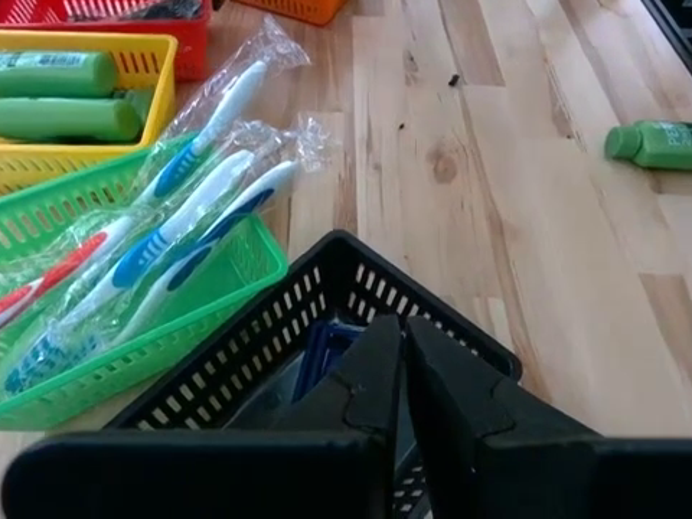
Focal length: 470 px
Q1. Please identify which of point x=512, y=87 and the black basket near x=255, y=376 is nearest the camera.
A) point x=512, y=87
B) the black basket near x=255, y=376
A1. B

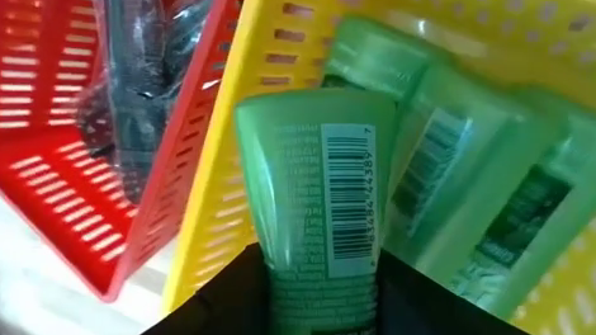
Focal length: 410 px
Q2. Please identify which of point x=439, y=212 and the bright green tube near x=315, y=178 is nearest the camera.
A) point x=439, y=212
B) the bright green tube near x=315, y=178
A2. B

